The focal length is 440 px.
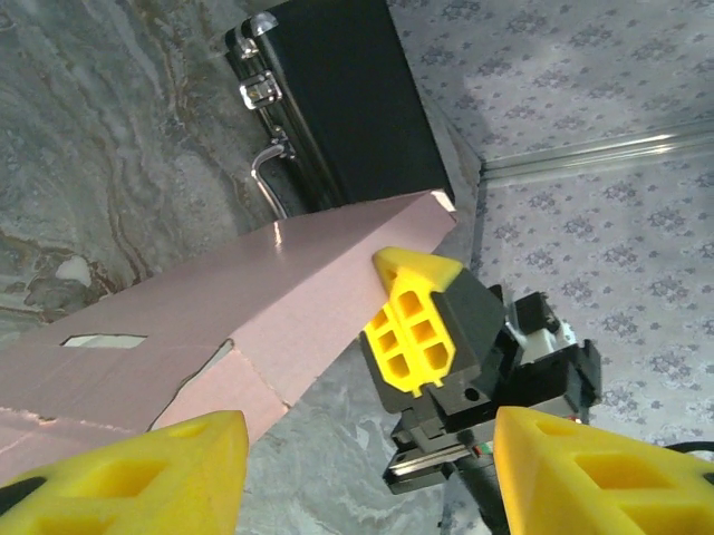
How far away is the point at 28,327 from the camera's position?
268 mm

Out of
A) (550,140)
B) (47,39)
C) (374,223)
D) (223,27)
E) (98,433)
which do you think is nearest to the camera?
(98,433)

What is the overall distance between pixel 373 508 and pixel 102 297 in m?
0.408

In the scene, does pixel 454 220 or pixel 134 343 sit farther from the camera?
pixel 454 220

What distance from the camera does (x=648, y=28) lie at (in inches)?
21.32

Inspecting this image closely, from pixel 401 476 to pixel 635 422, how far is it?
0.584 m

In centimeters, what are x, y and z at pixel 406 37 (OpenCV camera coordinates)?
(6.2, -32.7, 61.5)

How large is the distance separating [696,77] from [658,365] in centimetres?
40.9

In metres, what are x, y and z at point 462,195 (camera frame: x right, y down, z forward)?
(0.175, -0.127, 0.768)

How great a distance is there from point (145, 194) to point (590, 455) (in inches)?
13.34

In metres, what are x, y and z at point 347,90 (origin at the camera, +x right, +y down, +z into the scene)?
(-0.014, -0.171, 0.420)

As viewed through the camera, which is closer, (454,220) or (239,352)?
(239,352)

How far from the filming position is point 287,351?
144 mm

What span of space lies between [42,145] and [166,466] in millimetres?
293

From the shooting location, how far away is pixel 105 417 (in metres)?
0.117

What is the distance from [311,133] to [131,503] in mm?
364

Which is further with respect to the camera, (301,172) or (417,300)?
(301,172)

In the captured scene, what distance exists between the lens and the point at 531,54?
608 millimetres

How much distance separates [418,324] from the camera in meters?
0.184

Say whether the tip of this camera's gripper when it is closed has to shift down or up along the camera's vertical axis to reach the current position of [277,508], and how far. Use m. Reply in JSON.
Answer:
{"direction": "down", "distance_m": 0.196}

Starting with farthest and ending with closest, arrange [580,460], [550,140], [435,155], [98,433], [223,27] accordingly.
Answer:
[550,140] → [435,155] → [223,27] → [98,433] → [580,460]

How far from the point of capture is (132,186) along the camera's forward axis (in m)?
0.321

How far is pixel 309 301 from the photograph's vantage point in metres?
0.158

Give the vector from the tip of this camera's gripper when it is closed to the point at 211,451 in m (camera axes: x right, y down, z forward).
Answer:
(-0.027, -0.004, -0.019)

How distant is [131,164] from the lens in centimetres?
32.0

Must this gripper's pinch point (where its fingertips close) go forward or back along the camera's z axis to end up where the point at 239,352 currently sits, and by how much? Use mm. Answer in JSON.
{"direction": "forward", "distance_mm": 38}

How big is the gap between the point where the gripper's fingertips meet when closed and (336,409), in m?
0.415
